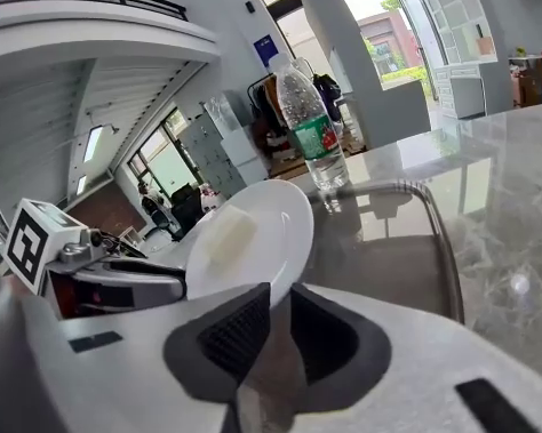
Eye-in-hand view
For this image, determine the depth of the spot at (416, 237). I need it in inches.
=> 5.4
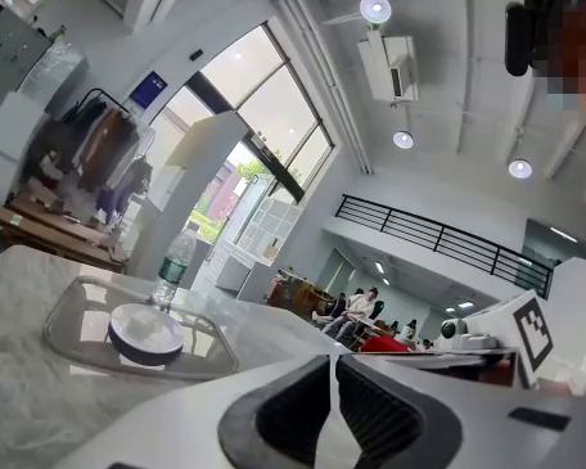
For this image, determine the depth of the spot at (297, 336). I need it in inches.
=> 29.5
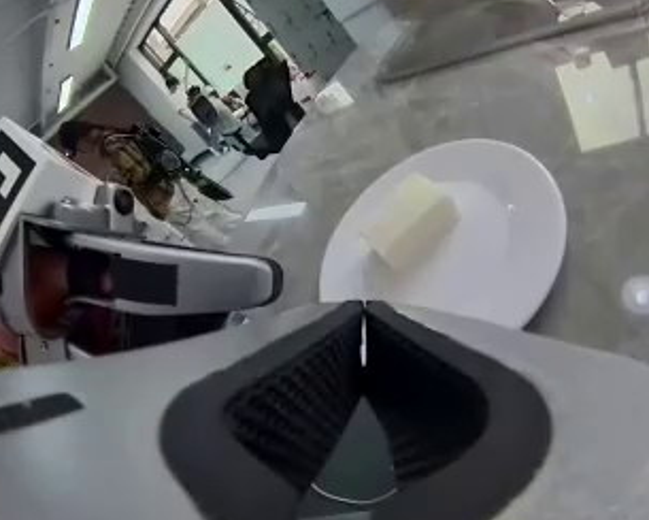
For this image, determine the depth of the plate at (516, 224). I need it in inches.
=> 5.9
